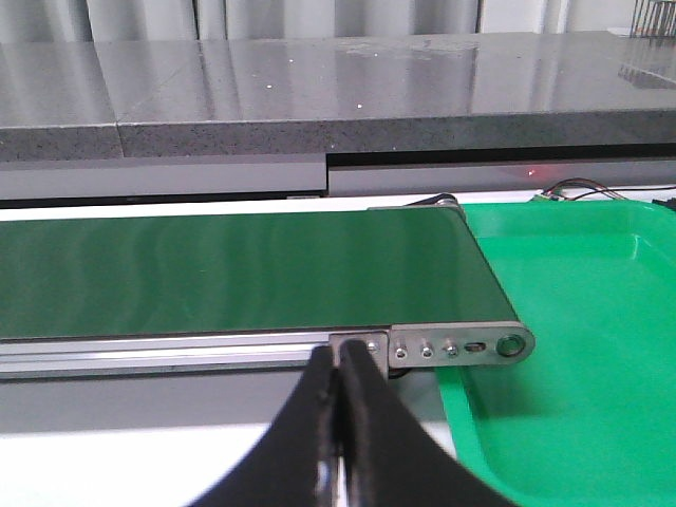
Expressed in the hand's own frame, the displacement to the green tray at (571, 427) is 5.3 inches right, 5.5 inches down and 6.0 inches forward.
